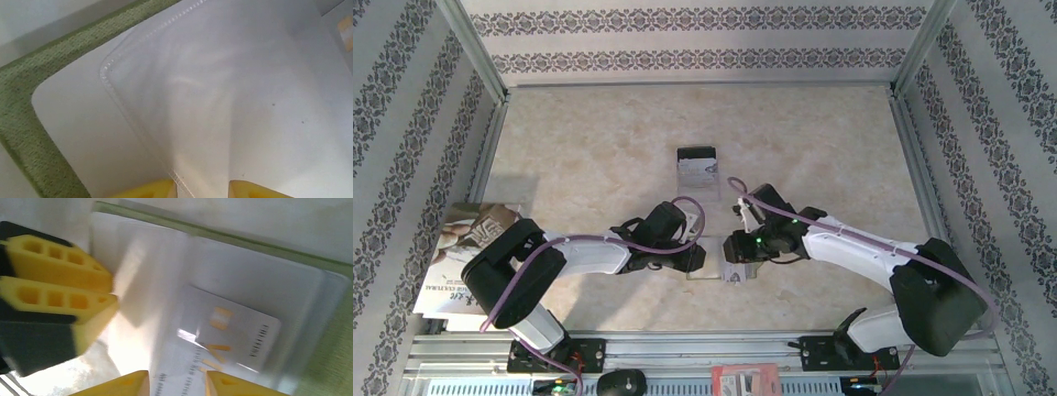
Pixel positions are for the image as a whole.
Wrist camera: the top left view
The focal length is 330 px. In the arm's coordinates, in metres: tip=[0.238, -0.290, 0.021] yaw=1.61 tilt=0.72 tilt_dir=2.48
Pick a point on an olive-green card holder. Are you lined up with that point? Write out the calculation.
Olive-green card holder: at (3, 107)
Spot straight below the gripper: (194, 192)
Gap right in the image ≈ -0.050 m
Gap up in the image ≈ 0.025 m
Image right, in the arm's axes = (cos(yaw), sin(yaw)) = (cos(1.61), sin(1.61)) = (-0.039, 0.999)
Image up, in the arm's axes = (-sin(yaw), cos(yaw)) = (-0.999, -0.039)
Move = gap right × image right + gap up × image up = -0.050 × (-0.039, 0.999) + 0.025 × (-0.999, -0.039) = (-0.023, -0.051) m
Goal = tip + move = (0.238, -0.290) + (-0.023, -0.051) = (0.215, -0.341) m
Distance to move = √((-0.023)² + (-0.051)²) = 0.056 m
Lined up (within 0.02 m)? 0.056 ≥ 0.02, so no
